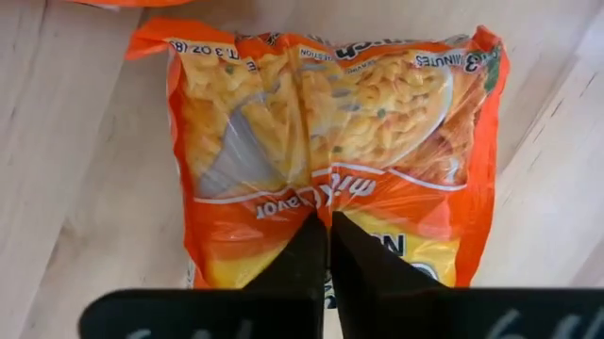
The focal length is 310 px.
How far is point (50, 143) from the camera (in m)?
0.102
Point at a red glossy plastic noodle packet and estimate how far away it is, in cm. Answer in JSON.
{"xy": [326, 127], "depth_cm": 9.6}
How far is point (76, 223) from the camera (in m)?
0.111
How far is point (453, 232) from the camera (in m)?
0.112
